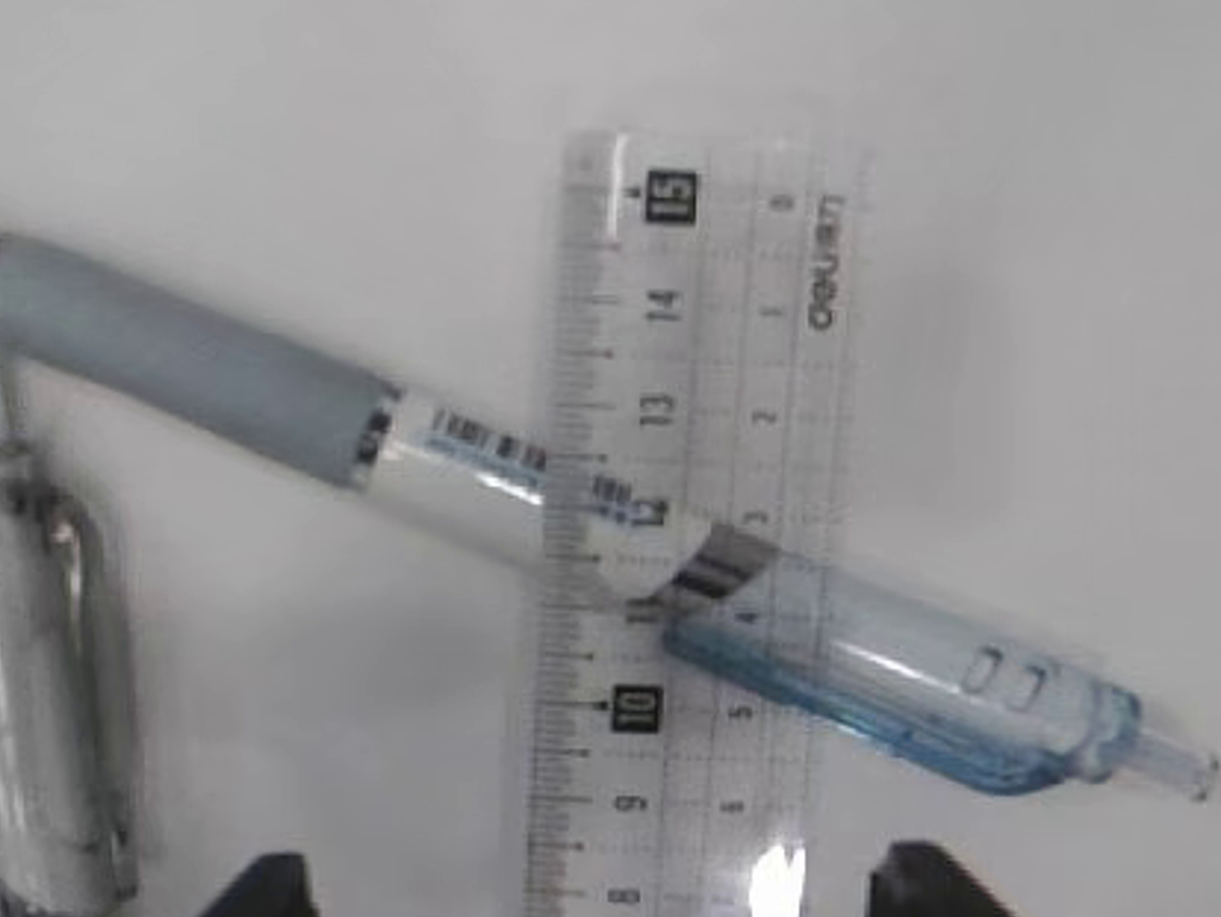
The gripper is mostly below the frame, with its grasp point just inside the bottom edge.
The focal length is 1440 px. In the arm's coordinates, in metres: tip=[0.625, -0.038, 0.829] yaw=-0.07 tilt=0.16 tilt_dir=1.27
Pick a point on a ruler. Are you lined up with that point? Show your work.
Ruler: at (685, 732)
Going straight down, the gripper lands at: (565, 733)
Gap right in the image: about 0.013 m
Gap up in the image: about 0.000 m
Image right, in the arm's axes = (cos(yaw), sin(yaw)) = (cos(-0.07), sin(-0.07)) = (0.998, -0.070)
Image up, in the arm's axes = (-sin(yaw), cos(yaw)) = (0.070, 0.998)
Move = gap right * image right + gap up * image up = 0.013 * (0.998, -0.070) + 0.000 * (0.070, 0.998) = (0.013, -0.001) m
New position = tip + move = (0.625, -0.038) + (0.013, -0.001) = (0.638, -0.039) m
Length of the move = sqrt(0.013^2 + (-0.001)^2) = 0.013 m
Lined up (within 0.02 m)? 0.013 < 0.02, so yes
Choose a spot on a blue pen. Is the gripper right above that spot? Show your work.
Blue pen: at (535, 493)
Going straight down, the gripper lands at: (565, 733)
Gap right in the image: about -0.003 m
Gap up in the image: about 0.027 m
Image right, in the arm's axes = (cos(yaw), sin(yaw)) = (cos(-0.07), sin(-0.07)) = (0.998, -0.070)
Image up, in the arm's axes = (-sin(yaw), cos(yaw)) = (0.070, 0.998)
Move = gap right * image right + gap up * image up = -0.003 * (0.998, -0.070) + 0.027 * (0.070, 0.998) = (-0.001, 0.027) m
New position = tip + move = (0.625, -0.038) + (-0.001, 0.027) = (0.624, -0.011) m
Length of the move = sqrt((-0.001)^2 + 0.027^2) = 0.027 m
Lined up (within 0.02 m)? 0.027 >= 0.02, so no
